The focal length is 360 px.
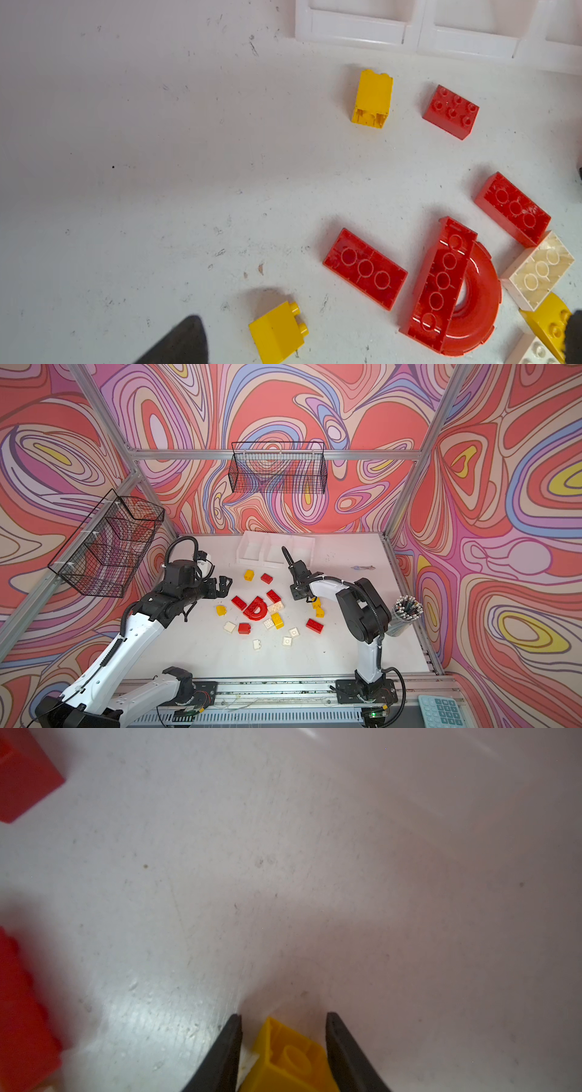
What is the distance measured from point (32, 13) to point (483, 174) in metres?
0.45

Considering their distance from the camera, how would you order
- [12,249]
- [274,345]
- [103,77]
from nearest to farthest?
[274,345] < [12,249] < [103,77]

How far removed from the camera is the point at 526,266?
29.0 cm

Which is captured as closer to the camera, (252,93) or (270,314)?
(270,314)

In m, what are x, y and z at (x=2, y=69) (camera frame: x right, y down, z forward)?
(-0.238, -0.095, 0.368)

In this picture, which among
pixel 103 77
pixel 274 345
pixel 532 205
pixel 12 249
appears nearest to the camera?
pixel 274 345

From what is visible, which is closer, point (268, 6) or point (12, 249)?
point (12, 249)

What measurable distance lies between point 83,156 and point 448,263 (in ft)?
1.04

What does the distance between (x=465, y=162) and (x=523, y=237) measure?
0.277 ft

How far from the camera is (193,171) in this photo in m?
0.34

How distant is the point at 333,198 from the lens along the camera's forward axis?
331mm

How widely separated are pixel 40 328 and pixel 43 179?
0.10 meters

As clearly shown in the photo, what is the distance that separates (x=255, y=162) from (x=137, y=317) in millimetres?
136

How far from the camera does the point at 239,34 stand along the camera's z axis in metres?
0.37

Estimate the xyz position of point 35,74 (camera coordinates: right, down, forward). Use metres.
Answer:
(-0.214, -0.091, 0.367)

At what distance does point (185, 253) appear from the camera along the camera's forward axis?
326mm

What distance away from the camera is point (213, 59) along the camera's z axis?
367mm

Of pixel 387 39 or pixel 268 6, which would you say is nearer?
pixel 387 39

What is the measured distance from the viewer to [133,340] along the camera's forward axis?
1.027 ft

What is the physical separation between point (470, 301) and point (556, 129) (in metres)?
0.20

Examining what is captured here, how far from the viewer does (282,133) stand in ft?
1.14

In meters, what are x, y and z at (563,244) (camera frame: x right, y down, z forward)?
(0.264, 0.060, 0.310)

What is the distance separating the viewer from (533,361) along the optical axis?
0.28 meters
